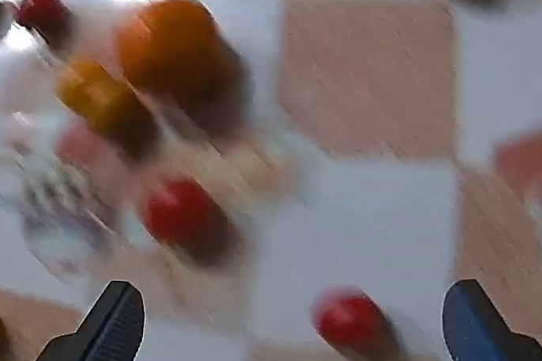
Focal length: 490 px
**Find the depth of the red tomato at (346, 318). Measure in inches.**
Approximately 5.5 inches

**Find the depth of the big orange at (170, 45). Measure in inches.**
Approximately 6.1 inches

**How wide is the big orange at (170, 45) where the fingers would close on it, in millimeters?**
Approximately 36 millimeters

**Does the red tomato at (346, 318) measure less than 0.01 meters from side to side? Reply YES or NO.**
NO

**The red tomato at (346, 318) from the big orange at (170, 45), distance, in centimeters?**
Approximately 10.3 centimeters

